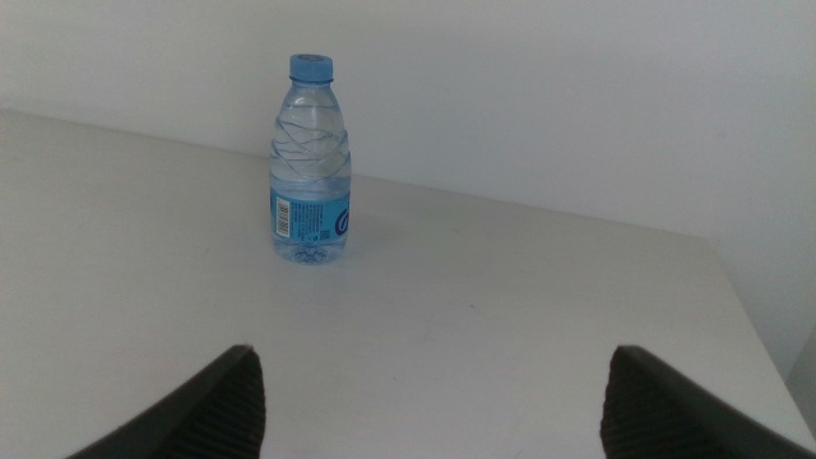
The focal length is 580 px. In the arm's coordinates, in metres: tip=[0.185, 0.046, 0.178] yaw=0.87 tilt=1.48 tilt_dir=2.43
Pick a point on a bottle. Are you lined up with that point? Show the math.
Bottle: at (310, 158)
Where the gripper would land, going straight down: below the picture
Gap right in the picture ≈ -0.077 m
Gap up in the picture ≈ 0.324 m
Picture right, in the arm's axes = (cos(yaw), sin(yaw)) = (cos(0.87), sin(0.87)) = (0.645, 0.764)
Picture up, in the arm's axes = (-sin(yaw), cos(yaw)) = (-0.764, 0.645)
Move = gap right × picture right + gap up × picture up = -0.077 × (0.645, 0.764) + 0.324 × (-0.764, 0.645) = (-0.297, 0.150) m
Target = tip + move = (0.185, 0.046) + (-0.297, 0.150) = (-0.112, 0.196) m
Distance to move = √((-0.297)² + 0.150²) = 0.333 m
Lined up (within 0.02 m)? 0.333 ≥ 0.02, so no
